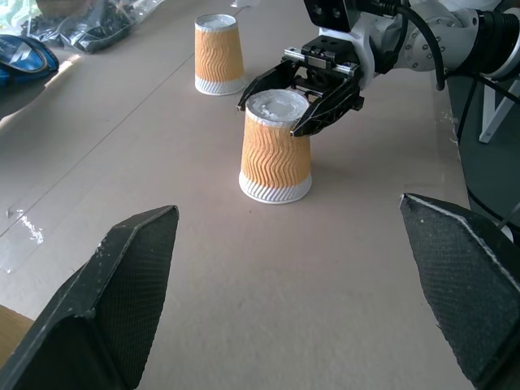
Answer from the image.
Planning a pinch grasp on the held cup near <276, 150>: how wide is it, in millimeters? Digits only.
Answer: 59
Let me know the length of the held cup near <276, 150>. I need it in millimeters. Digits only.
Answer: 101
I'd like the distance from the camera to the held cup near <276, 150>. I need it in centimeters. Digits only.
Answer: 26.5
